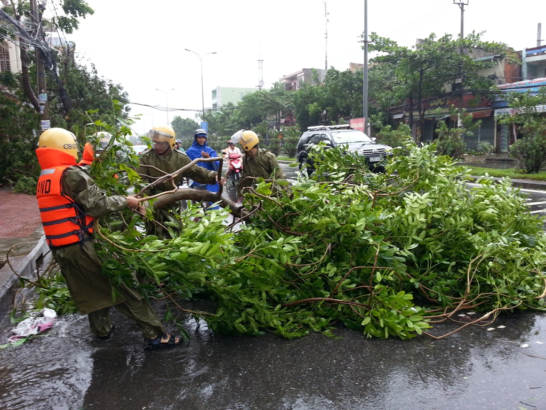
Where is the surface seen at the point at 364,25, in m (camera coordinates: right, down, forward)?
(4.46, -8.68, 21.72)

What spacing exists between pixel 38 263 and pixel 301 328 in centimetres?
252

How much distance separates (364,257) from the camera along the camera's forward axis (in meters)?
4.04

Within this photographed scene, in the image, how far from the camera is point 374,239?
3.95m

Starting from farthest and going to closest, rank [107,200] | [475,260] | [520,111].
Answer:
[520,111] > [475,260] > [107,200]

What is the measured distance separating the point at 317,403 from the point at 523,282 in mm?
2477

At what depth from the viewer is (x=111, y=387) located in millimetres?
3252

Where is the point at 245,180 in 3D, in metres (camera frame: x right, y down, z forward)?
(-0.32, -0.29, 5.21)

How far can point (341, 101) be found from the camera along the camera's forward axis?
110 ft

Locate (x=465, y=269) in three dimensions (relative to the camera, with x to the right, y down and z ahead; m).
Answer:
(1.85, 0.62, 4.30)

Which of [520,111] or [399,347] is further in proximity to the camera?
[520,111]

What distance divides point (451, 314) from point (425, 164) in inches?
68.6

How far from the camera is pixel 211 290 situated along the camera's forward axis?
151 inches

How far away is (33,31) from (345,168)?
42.5ft

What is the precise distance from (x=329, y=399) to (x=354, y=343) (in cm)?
83

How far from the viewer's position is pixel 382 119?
31688 mm

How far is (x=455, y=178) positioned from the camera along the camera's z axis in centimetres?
521

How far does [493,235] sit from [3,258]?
6617 mm

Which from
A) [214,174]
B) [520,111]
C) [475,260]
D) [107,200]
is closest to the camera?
[107,200]

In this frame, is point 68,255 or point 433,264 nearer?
point 68,255

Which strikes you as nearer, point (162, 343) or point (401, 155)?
point (162, 343)

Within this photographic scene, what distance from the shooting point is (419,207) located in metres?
4.31

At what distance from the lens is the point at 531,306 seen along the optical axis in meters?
4.23
